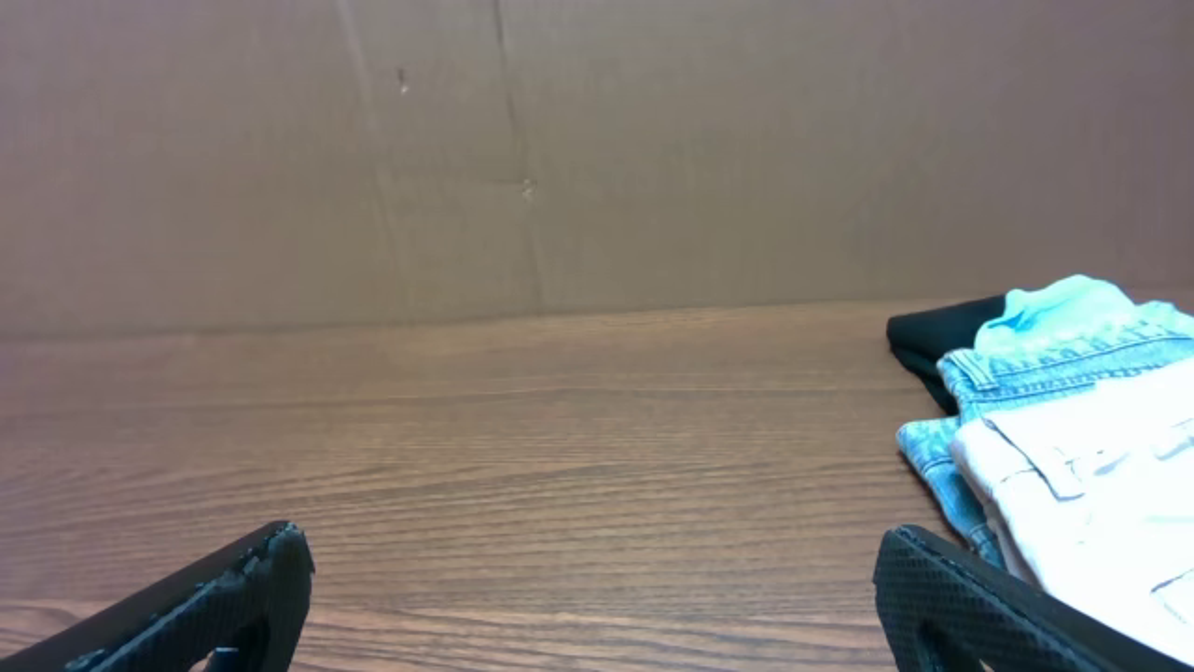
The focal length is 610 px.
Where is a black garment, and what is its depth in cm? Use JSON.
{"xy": [930, 333], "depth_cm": 46.2}
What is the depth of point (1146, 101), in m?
0.519
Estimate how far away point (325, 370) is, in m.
0.583
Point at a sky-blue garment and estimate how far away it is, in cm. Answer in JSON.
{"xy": [1079, 301], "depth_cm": 43.5}
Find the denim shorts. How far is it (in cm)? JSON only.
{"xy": [1004, 379], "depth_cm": 36.7}
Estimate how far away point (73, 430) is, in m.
0.526
